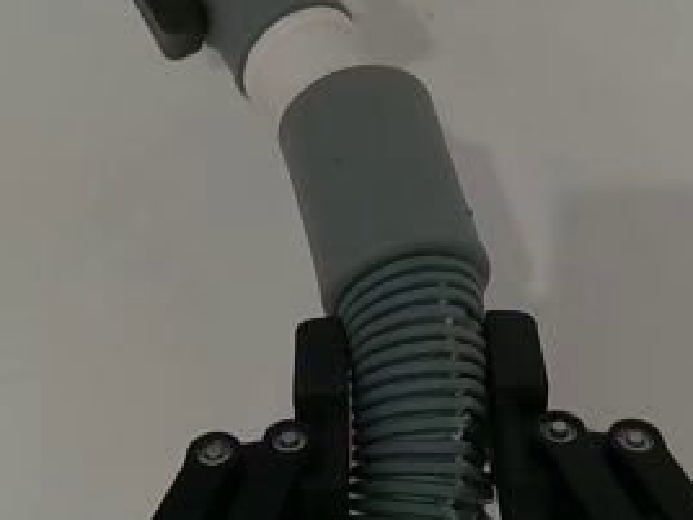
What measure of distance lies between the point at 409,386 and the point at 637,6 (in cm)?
22.4

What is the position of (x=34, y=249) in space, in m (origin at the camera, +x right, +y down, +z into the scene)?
(-0.092, -0.003, 0.303)

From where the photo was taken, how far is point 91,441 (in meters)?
0.27

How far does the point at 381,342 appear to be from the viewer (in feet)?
0.55

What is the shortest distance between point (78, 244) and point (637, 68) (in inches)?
7.32

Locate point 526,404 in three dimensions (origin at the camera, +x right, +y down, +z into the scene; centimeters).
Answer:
(2.9, 2.3, 16.1)

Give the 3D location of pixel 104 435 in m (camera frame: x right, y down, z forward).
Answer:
(-0.064, 0.046, 0.272)

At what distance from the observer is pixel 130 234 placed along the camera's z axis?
30.1cm

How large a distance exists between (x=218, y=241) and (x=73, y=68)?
3.45 inches

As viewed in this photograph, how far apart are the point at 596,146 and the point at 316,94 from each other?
0.525 ft

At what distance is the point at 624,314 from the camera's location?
29.5 cm

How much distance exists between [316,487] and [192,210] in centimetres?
16.3

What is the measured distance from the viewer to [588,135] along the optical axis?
1.054 ft

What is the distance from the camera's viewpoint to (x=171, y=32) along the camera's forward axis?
19.4 centimetres

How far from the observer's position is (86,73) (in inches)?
13.13

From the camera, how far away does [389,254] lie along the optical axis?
0.17m

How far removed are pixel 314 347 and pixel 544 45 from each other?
20.2 cm

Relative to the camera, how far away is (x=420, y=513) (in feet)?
0.51
